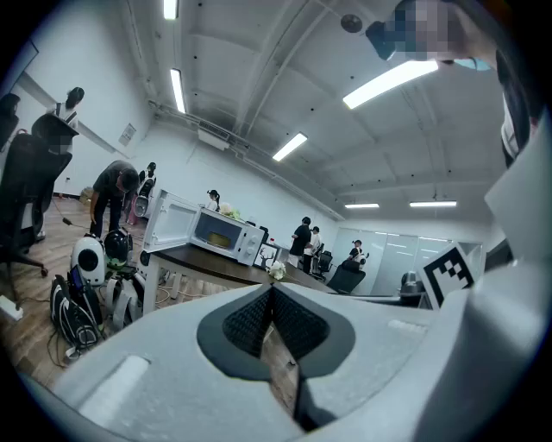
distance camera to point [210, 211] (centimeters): 78
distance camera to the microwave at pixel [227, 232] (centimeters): 104
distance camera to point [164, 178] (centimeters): 317
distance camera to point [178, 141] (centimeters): 323
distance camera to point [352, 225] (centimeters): 519
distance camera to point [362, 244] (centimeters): 445
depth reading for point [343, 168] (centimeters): 389
